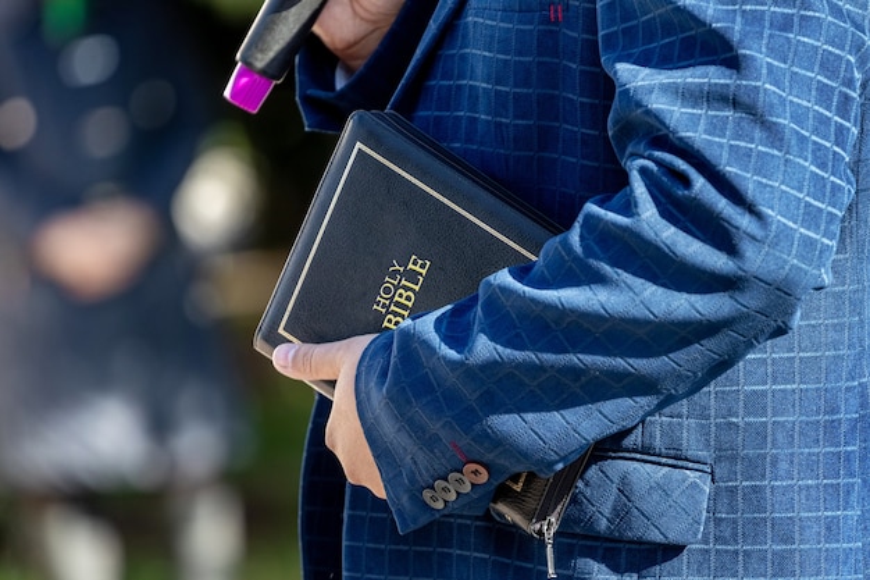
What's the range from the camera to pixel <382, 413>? 1.46 metres
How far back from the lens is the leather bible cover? 1.54 metres
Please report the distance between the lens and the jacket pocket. 1.47 metres
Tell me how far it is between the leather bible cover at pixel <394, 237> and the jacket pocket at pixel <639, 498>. 0.26 metres
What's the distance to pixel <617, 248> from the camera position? 1.38 metres
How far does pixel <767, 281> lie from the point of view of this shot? 1.36 metres
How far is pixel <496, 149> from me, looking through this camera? 1.54 metres
